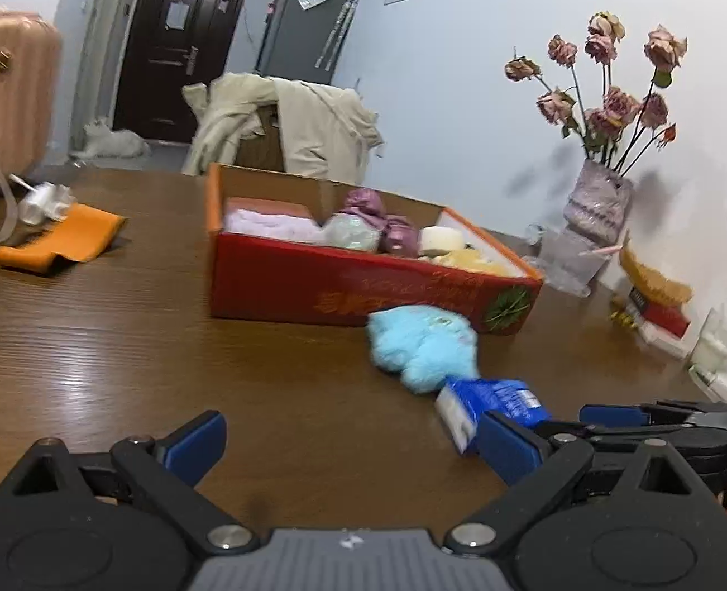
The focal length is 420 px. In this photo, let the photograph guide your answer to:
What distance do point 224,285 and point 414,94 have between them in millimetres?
1727

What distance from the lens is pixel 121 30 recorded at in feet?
10.252

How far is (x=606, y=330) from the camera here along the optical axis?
565mm

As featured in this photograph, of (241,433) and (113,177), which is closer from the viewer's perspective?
(241,433)

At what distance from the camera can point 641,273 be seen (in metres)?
0.621

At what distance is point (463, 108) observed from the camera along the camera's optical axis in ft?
4.586

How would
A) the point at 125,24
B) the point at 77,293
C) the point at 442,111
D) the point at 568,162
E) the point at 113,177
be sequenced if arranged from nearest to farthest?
the point at 77,293
the point at 113,177
the point at 568,162
the point at 442,111
the point at 125,24

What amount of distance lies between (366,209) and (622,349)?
1.362 feet

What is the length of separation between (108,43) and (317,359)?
423.1cm

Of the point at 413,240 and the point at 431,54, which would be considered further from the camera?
the point at 431,54

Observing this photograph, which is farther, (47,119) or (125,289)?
(47,119)

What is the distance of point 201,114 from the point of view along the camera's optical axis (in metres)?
1.077

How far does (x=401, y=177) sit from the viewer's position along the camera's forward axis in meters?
1.799

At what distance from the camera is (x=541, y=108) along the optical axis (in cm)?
73.2

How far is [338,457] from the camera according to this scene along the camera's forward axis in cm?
22.7

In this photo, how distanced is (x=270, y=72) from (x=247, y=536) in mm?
3167

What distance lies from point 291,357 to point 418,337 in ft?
0.316

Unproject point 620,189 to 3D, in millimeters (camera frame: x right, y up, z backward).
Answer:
(533, 225, -729)

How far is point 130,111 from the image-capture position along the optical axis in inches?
145.85

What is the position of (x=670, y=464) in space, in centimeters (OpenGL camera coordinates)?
(7.3, -3.9, -7.3)

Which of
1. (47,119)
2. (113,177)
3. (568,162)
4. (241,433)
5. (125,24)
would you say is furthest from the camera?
(125,24)

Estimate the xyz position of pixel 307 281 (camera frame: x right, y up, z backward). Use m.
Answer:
(-0.043, 0.011, -0.318)

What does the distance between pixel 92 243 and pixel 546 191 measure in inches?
41.64
